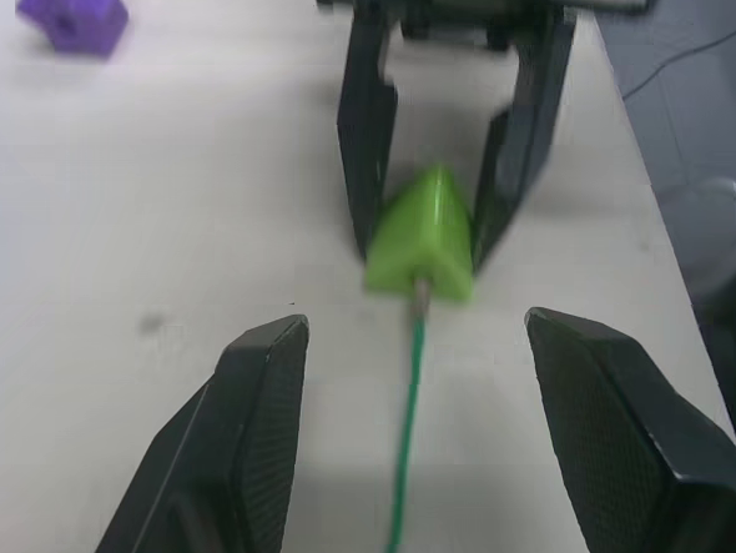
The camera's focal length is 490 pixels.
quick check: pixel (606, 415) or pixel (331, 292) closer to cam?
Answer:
pixel (606, 415)
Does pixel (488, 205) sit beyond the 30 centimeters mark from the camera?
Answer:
no
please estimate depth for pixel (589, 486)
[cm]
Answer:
7.2
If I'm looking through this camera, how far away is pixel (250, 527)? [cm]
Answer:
6.0
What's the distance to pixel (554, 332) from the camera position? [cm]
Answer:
8.6
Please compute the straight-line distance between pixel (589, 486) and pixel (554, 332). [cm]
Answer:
2.6
